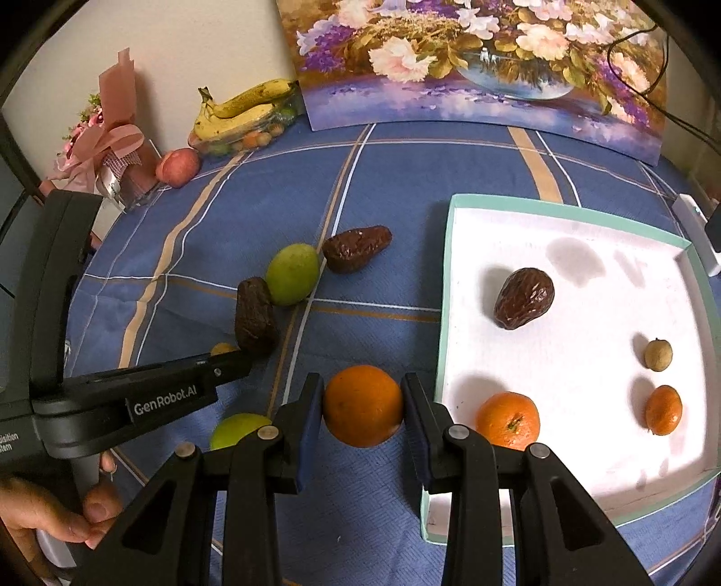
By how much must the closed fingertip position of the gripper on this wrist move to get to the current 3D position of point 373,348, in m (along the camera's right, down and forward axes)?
(0.009, -0.011, 0.055)

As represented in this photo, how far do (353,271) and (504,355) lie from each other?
0.12 meters

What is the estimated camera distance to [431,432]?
0.250 ft

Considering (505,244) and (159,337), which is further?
(159,337)

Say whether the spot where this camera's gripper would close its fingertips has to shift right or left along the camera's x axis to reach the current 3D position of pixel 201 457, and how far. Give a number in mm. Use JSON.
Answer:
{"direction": "left", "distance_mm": 47}

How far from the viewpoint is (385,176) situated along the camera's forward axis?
262 millimetres

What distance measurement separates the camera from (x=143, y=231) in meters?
0.37

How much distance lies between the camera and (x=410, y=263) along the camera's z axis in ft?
0.69

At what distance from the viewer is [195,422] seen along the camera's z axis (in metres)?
0.18

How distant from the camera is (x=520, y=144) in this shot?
25.3 cm

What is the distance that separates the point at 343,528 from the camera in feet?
0.43

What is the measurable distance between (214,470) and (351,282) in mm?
169

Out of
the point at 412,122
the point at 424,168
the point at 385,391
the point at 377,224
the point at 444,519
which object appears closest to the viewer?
the point at 385,391

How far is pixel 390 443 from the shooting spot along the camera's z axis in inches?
6.03

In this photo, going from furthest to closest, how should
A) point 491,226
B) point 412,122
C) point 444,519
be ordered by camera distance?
1. point 412,122
2. point 491,226
3. point 444,519

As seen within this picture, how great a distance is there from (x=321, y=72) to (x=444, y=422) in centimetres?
43.3

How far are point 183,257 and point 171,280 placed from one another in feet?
0.11

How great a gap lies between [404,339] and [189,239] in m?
0.29

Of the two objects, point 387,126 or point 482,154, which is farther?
point 387,126

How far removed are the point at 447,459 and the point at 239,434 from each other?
12.4 centimetres

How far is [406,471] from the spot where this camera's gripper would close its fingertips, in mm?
67

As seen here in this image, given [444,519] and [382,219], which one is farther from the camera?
[382,219]

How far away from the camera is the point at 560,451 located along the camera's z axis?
0.12 metres

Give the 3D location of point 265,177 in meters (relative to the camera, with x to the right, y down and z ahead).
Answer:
(-0.123, -0.172, 0.318)

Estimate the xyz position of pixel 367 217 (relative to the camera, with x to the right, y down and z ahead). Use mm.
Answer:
(7, -82, 239)

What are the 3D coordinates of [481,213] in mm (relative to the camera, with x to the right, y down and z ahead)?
(99, -77, 198)

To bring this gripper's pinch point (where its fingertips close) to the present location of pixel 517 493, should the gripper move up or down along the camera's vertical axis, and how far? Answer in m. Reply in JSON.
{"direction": "down", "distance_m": 0.017}
